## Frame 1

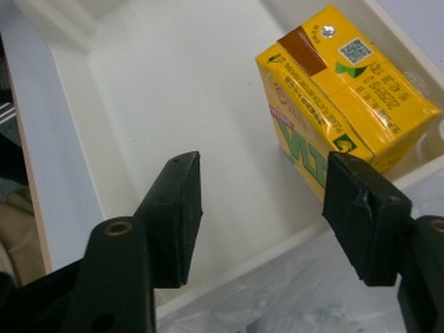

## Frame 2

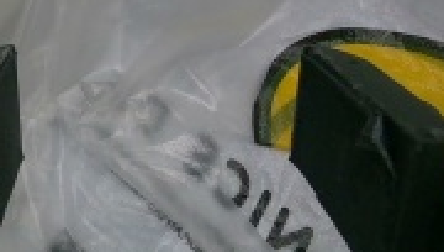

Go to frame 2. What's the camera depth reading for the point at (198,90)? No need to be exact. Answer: 19 centimetres
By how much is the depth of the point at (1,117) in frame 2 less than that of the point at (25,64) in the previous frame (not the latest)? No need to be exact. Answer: 25 centimetres
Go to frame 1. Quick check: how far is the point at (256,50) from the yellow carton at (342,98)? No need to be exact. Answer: 16 centimetres
